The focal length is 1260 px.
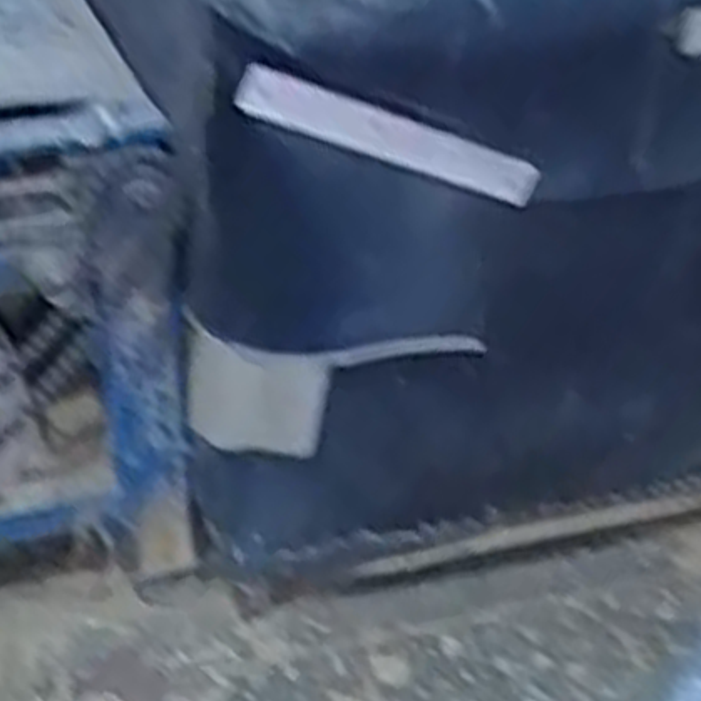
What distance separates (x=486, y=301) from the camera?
55.73 inches

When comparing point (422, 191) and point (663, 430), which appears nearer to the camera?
point (422, 191)

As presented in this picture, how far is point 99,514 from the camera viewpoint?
62.62 inches

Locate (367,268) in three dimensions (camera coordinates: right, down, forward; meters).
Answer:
(0.016, -0.081, 1.295)

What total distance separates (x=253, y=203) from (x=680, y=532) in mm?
850

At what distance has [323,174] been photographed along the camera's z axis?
125.0 centimetres

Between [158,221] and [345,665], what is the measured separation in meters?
0.609

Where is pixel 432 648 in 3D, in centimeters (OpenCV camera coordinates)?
(10.5, 38.2, 158.9)

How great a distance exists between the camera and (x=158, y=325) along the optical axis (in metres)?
1.475

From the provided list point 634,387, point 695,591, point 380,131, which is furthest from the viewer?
point 695,591

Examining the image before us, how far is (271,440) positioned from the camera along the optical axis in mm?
1406

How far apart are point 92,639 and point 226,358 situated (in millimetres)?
460

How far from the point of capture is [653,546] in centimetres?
177.3

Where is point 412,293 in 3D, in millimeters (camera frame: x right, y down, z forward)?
(63, -57, 1323)

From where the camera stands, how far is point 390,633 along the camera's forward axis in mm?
1592

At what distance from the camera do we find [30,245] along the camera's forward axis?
4.381 ft

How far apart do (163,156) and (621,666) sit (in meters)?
0.826

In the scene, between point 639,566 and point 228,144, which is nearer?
point 228,144

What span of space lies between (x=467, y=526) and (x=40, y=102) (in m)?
0.719

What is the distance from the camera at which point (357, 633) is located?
62.71 inches

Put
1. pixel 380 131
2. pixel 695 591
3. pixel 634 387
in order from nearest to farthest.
1. pixel 380 131
2. pixel 634 387
3. pixel 695 591

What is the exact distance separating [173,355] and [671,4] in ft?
2.150

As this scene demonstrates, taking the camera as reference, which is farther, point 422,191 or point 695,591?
point 695,591
